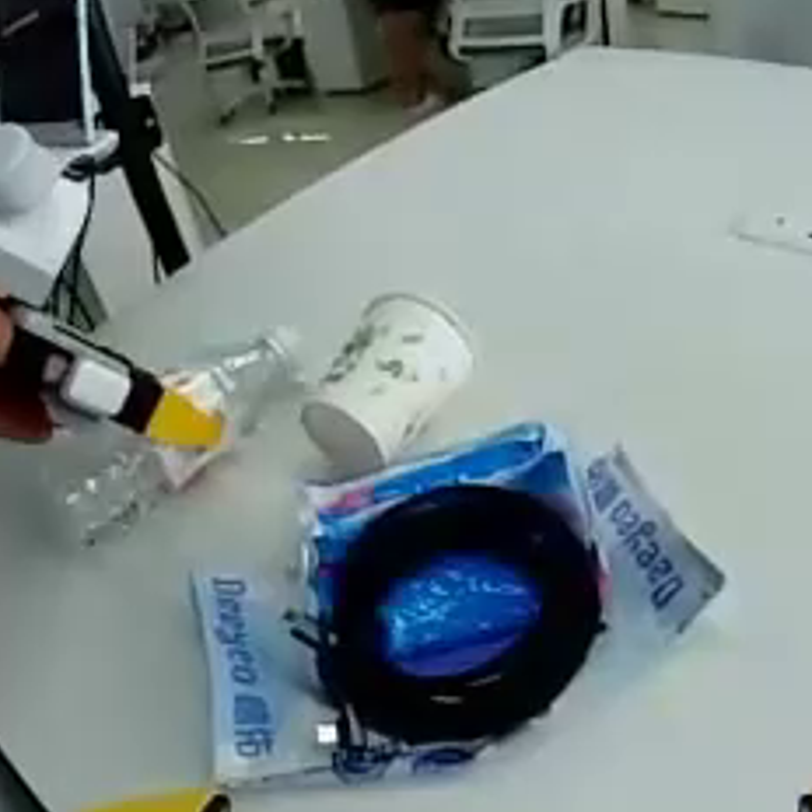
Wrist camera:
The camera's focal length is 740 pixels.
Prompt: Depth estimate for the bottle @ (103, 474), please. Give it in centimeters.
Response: Close to 39.1 cm.

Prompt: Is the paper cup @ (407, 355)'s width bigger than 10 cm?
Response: no

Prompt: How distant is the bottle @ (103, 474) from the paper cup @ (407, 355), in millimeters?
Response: The distance is about 197 mm.

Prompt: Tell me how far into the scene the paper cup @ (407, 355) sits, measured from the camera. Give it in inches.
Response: It's about 14.4 in away.

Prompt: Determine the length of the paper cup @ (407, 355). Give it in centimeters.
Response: It comes to about 9.6 cm.

